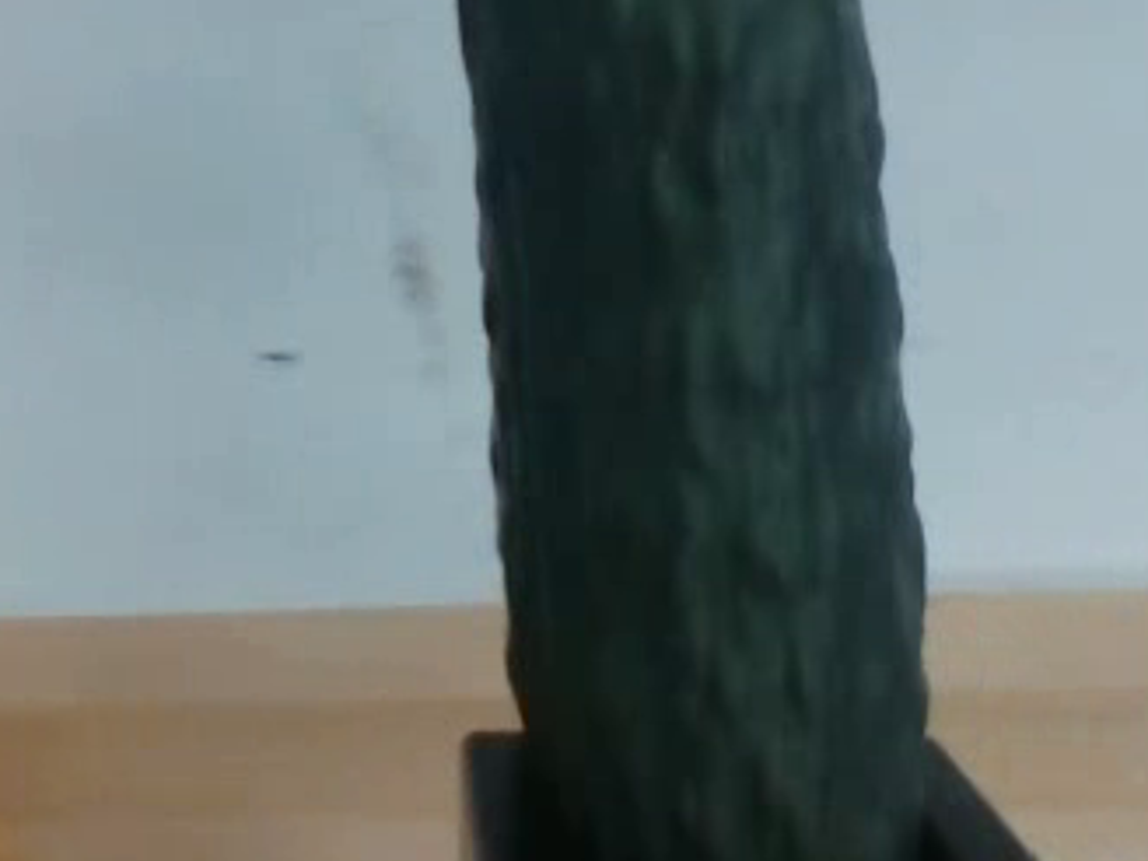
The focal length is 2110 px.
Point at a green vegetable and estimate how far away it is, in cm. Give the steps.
Pixel: (691, 285)
Edge pixels: (498, 416), (899, 383)
Apparent size = √((899 − 498)² + (416 − 383)²) = 402 px
True size ≈ 2.8 cm
Distance = focal length × true size / apparent size = 2110 × 2.8 / 402 = 14.7 cm
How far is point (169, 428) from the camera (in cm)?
44.3
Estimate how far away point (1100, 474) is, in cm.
40.8
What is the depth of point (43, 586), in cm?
43.3
